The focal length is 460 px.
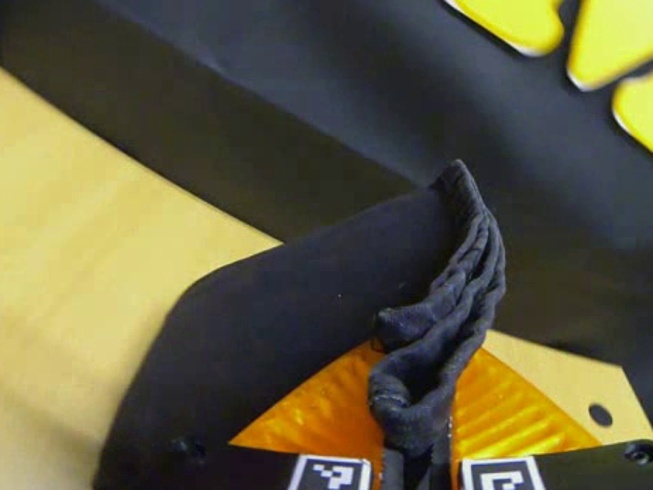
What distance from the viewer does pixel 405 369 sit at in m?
0.113

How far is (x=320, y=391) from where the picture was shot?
11.0 cm

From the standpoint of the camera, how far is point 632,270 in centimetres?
40.9

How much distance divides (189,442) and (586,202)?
0.425 m

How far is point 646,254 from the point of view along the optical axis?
39.3cm

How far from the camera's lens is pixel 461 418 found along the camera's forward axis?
0.300ft

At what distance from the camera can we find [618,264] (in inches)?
16.19

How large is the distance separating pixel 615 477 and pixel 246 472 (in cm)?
6.4

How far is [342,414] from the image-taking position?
10.0 cm

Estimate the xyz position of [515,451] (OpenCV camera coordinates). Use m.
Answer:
(0.034, 0.050, 0.077)

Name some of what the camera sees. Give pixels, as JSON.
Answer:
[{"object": "jeans", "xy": [278, 332]}]

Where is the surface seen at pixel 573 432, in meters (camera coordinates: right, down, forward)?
(0.047, 0.048, 0.078)

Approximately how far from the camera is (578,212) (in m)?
0.396
